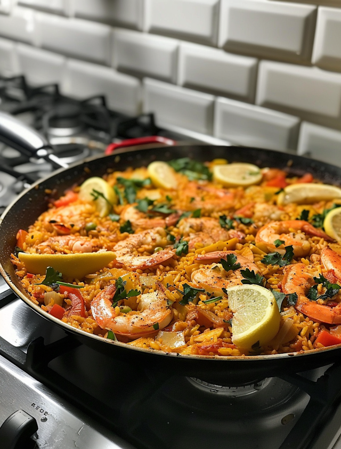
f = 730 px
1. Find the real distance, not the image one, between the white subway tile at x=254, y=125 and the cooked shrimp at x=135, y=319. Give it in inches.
Best guess: 15.0 inches.
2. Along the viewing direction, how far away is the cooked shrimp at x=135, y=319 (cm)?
About 57.7 centimetres.
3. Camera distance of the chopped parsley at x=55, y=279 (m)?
0.626 metres, roughly.
